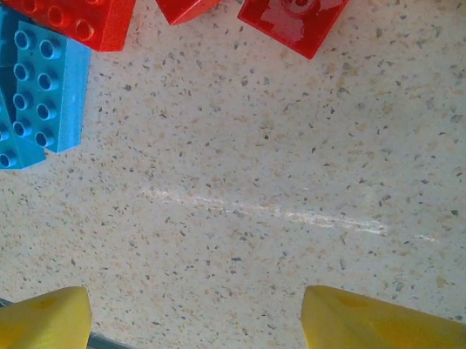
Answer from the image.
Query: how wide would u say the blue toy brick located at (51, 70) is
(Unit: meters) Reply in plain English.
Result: The width of the blue toy brick located at (51, 70) is 0.035 metres.
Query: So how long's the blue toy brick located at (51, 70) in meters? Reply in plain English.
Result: The true length of the blue toy brick located at (51, 70), not its pixel size, is 0.060 metres.
